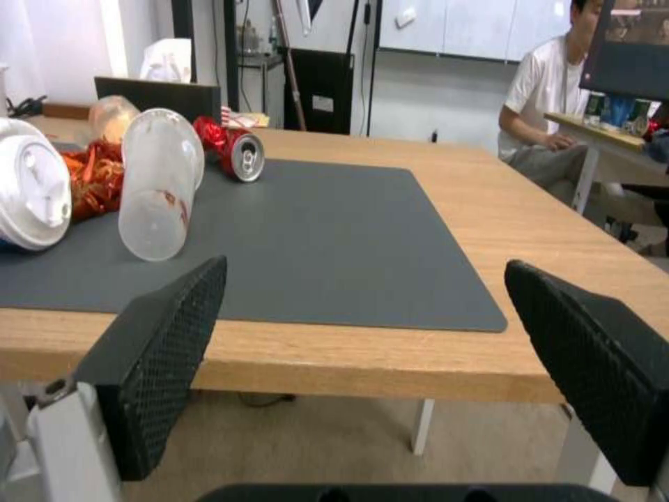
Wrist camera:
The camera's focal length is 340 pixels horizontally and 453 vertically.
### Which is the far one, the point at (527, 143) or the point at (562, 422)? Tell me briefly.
Probably the point at (527, 143).

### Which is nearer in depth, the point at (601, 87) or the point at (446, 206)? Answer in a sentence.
The nearer one is the point at (446, 206).

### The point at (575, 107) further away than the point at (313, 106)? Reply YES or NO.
NO

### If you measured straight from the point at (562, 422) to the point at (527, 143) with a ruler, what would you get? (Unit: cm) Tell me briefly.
Looks like 107.3 centimeters.

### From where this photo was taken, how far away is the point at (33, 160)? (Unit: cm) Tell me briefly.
Looks like 30.1 centimeters.

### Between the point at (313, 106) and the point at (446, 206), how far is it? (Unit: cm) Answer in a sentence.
That's roughly 238.9 centimeters.

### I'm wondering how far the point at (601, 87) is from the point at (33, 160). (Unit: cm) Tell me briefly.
Estimated: 149.1 centimeters.

